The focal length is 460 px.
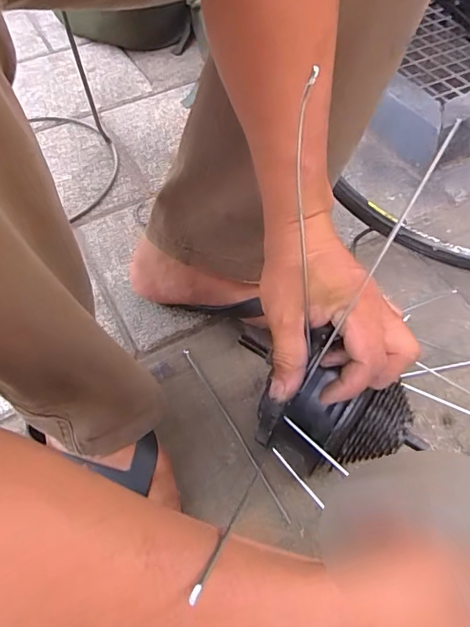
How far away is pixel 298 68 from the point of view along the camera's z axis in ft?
0.994

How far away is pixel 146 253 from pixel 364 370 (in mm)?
299

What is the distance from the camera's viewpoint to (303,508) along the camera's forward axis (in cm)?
43.8

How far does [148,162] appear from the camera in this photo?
74.7 centimetres

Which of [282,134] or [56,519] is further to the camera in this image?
[282,134]

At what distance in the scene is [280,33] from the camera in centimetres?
29.3

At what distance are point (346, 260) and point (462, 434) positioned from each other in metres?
0.265

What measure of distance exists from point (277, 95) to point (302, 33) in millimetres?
39

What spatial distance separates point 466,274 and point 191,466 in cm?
41.8

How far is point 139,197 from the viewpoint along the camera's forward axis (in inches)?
27.60

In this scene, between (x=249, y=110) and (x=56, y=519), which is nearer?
(x=56, y=519)

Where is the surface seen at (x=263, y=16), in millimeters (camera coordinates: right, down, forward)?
(18, -187, 291)

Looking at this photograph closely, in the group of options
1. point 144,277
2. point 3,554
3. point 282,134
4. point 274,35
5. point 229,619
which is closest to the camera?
point 3,554

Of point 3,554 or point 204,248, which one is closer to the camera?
point 3,554

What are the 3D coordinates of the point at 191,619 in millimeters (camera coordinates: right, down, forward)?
(-18, 127, 192)

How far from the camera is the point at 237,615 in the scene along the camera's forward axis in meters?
0.198

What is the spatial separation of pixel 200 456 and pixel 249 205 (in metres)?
0.255

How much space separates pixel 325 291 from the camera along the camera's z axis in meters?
0.332

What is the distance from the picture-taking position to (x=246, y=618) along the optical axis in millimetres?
199

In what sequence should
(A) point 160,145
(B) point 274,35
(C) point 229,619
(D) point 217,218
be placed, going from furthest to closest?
(A) point 160,145
(D) point 217,218
(B) point 274,35
(C) point 229,619

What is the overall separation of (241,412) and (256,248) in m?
0.176

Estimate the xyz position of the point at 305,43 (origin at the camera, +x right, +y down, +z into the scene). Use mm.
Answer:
(46, -173, 296)

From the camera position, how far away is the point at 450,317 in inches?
21.83
